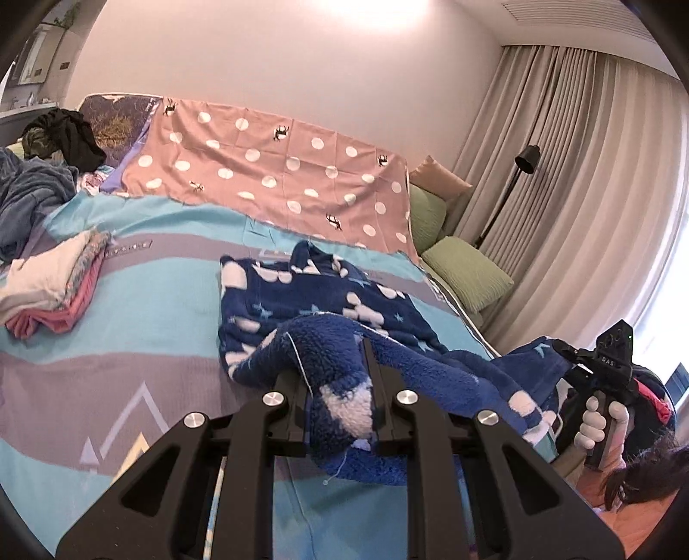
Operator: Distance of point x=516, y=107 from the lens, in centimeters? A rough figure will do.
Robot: 116 cm
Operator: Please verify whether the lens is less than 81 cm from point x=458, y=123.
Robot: No
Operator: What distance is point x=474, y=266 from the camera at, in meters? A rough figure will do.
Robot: 1.28 m
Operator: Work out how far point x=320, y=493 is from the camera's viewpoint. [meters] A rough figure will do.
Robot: 0.18 m
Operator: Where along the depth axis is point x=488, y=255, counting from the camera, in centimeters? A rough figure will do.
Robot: 140 cm
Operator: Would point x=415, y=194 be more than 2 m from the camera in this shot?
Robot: No
